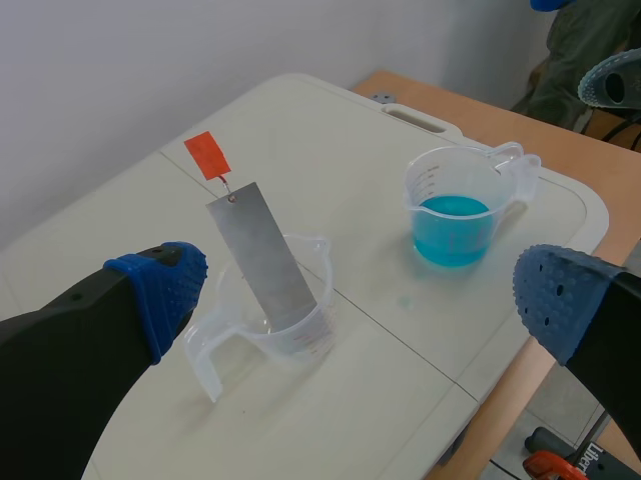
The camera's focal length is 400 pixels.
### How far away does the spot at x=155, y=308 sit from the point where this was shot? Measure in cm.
Close to 9.5 cm.

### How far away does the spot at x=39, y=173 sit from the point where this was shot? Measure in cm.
Close to 62.1 cm.

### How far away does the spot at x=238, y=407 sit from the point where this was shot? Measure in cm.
Close to 33.9 cm.

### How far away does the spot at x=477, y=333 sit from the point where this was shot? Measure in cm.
Close to 34.2 cm.

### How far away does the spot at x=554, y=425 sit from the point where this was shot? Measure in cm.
Close to 114.1 cm.

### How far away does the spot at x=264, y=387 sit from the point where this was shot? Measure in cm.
Close to 34.7 cm.

